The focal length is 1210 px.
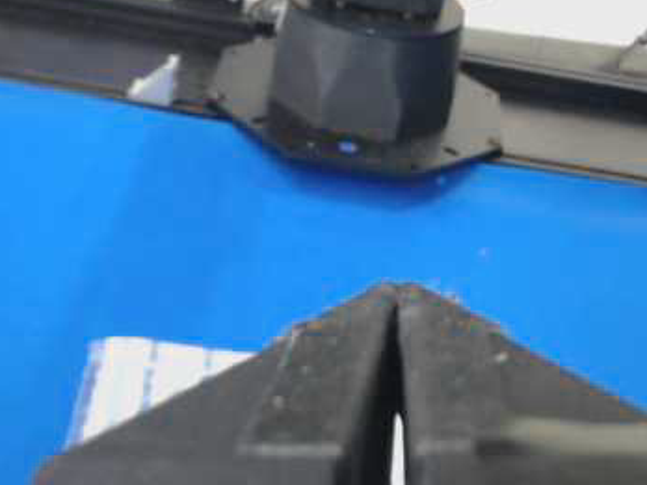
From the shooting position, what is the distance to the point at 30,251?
62.7 cm

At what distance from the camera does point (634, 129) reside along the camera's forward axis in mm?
896

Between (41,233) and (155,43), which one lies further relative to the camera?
(155,43)

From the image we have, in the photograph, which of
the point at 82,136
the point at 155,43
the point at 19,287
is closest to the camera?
the point at 19,287

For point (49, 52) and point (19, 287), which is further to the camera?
point (49, 52)

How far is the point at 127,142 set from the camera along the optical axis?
742 mm

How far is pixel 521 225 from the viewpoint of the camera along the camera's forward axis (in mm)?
715

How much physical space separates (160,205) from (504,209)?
0.206m

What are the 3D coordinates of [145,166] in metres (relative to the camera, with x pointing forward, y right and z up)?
(0.717, -0.104, 0.045)

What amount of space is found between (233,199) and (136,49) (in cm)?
25.5

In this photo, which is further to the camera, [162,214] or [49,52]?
[49,52]

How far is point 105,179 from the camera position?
69.8 centimetres

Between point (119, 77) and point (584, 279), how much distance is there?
37.3 cm

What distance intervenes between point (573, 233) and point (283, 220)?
0.571 ft

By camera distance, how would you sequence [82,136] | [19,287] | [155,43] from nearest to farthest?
[19,287] → [82,136] → [155,43]

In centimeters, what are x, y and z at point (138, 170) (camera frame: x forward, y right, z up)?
(71.4, -10.7, 4.2)

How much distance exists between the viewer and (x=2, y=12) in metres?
0.938

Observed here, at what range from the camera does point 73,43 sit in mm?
901

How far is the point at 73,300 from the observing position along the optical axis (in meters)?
0.594

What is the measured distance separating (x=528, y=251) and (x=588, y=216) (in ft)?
0.216

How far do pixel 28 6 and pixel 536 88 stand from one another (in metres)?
0.393

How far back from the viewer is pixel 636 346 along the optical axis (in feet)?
2.037

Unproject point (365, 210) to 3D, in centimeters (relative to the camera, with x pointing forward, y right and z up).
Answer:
(70.6, 2.4, 1.8)
